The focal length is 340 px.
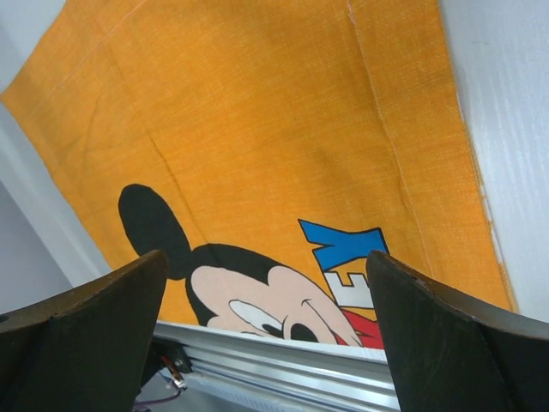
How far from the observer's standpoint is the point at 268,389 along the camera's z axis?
0.485 meters

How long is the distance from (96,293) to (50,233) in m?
0.697

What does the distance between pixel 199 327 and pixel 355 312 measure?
0.925ft

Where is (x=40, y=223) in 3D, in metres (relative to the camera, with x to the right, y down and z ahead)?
(-0.469, 0.029, 0.667)

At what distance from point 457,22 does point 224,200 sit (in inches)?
9.44

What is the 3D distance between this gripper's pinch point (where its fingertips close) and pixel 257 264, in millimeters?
220

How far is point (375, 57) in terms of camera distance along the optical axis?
0.207m

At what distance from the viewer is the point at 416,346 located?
0.326ft

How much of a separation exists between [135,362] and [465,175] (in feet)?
0.685

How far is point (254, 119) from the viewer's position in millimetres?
277

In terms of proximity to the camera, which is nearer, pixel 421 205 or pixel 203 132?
pixel 421 205

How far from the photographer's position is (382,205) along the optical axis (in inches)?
9.90

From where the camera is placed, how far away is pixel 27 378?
0.209 feet

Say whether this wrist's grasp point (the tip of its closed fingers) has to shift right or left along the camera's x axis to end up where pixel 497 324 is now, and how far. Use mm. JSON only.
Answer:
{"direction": "right", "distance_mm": 51}

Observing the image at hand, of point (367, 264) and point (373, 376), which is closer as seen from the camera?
point (367, 264)

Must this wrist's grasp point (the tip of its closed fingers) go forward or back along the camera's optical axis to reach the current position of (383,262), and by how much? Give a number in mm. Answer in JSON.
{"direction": "back", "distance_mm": 20}

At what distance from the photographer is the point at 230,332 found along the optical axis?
1.540 feet

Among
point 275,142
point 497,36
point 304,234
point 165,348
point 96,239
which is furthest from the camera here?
point 165,348

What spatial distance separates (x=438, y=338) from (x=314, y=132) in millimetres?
190

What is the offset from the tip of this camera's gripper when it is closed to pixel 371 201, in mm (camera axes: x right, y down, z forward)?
(77, -26, 105)

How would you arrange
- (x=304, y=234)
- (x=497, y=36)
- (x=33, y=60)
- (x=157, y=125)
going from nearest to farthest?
(x=497, y=36)
(x=304, y=234)
(x=157, y=125)
(x=33, y=60)

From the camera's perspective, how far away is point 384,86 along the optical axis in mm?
212

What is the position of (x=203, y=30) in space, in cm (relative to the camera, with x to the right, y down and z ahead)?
(-5.5, -13.9, 26.0)

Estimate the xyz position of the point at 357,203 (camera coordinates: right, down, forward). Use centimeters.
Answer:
(6.4, -0.4, 26.1)

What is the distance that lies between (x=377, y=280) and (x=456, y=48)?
0.141 meters

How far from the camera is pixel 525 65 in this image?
0.173 meters

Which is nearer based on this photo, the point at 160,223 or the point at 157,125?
the point at 157,125
